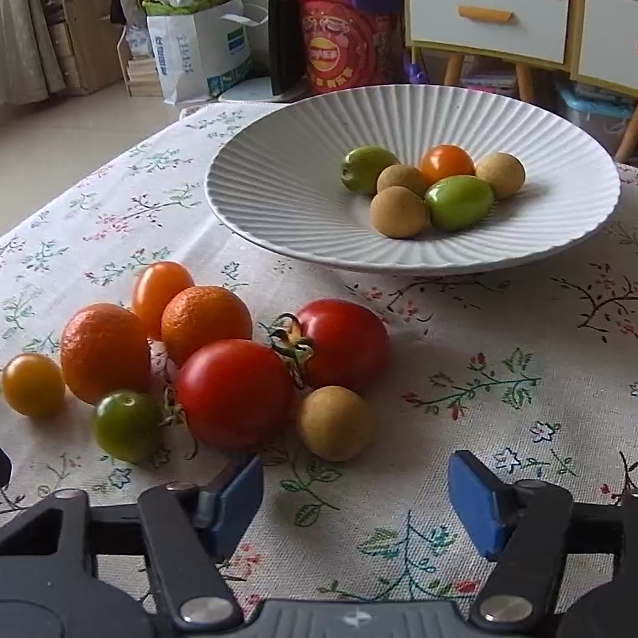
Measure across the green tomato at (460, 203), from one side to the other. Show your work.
Real span ≈ 2.6 cm
Edges: (453, 176), (467, 227)
Span in the image = √((467 - 453)² + (227 - 176)²) = 53 px
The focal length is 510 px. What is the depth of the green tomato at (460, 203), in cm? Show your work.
Depth = focal length × real span / span in the image = 510 × 2.6 / 53 = 25.0 cm
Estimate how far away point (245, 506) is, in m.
0.110
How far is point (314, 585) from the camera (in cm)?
13.9
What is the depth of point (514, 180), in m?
0.235
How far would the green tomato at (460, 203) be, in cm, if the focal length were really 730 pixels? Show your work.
Depth = focal length × real span / span in the image = 730 × 2.6 / 53 = 35.8 cm
